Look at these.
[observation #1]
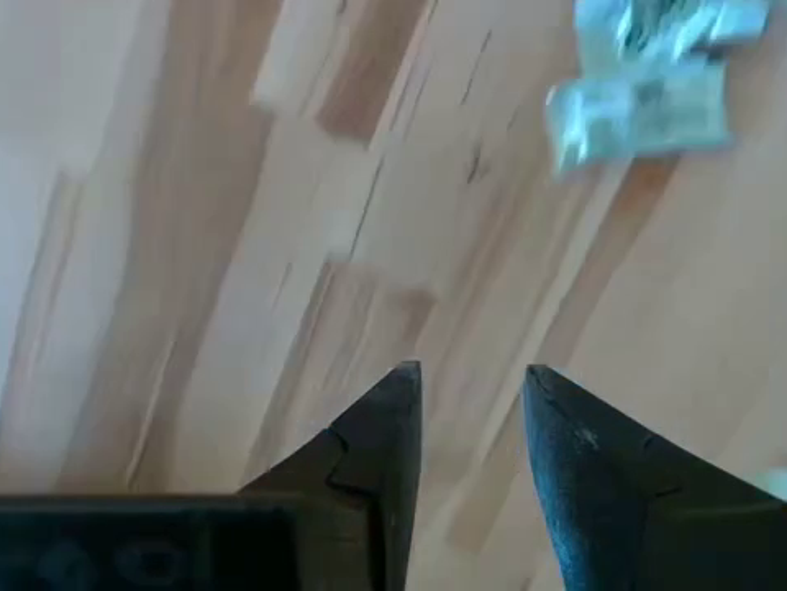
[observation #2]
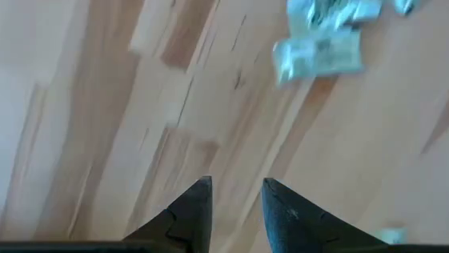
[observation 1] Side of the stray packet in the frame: right.
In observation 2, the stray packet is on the right.
